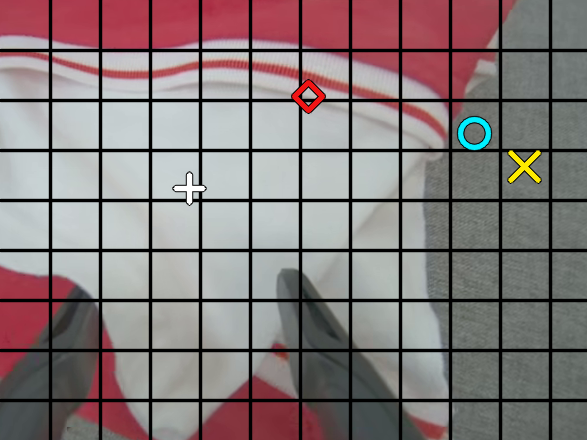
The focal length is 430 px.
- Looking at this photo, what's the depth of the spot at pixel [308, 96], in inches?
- It's roughly 5 in from the lens.
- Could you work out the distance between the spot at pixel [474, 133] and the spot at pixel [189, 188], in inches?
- Looks like 4 in.
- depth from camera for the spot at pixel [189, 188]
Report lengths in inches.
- That's 5 in.
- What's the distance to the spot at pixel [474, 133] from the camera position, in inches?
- 7 in.
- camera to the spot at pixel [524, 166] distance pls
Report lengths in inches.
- Depth: 6 in.
